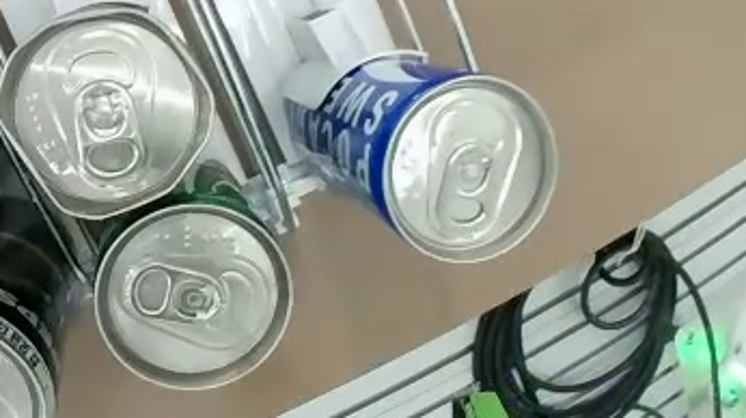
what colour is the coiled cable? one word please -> black
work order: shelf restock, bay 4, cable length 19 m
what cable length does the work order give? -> 19 m
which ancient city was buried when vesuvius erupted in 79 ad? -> pompeii was buried by that eruption, along with nearby herculaneum.
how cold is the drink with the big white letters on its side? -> can't tell from a photo
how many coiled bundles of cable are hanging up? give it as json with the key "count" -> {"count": 1}
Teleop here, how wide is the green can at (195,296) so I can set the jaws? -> 0.050m
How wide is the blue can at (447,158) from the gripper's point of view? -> 0.044m
